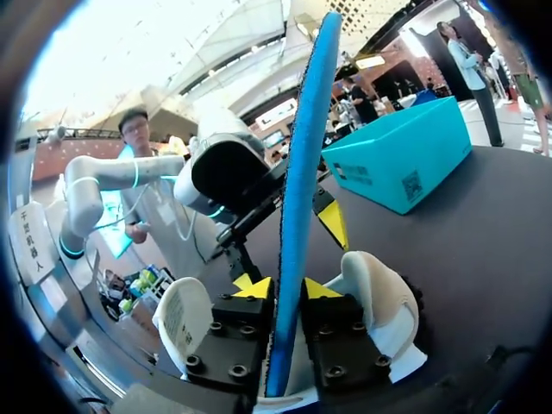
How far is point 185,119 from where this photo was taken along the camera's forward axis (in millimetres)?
5031

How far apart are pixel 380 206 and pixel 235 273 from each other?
317 millimetres

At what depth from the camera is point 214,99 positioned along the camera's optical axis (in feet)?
17.046

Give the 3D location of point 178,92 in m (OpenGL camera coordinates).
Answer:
(-3.359, 3.649, -3.889)

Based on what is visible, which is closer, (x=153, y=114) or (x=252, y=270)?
(x=252, y=270)

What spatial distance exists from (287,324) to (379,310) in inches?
1.97

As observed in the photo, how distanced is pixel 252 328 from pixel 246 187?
0.159 meters

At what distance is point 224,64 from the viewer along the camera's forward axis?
402.5 cm

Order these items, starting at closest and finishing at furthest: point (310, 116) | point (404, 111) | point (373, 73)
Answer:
point (310, 116) < point (404, 111) < point (373, 73)

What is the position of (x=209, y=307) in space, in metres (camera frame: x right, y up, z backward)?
(-0.064, -0.078, -0.124)

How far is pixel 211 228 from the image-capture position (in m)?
0.901

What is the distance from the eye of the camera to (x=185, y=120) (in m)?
5.035

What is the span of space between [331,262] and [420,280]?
16.1cm

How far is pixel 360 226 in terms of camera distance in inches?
13.39

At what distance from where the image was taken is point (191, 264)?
0.782m

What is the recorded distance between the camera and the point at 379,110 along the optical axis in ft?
12.473

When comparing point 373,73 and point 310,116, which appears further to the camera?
point 373,73

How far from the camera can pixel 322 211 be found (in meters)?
0.157

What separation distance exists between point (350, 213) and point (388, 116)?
409 mm

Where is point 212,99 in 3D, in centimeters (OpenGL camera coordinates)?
(-268.3, 400.1, -515.3)

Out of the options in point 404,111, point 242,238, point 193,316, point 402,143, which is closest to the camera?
point 193,316

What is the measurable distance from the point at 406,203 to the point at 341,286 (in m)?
0.235

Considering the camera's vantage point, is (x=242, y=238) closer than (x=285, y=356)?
No
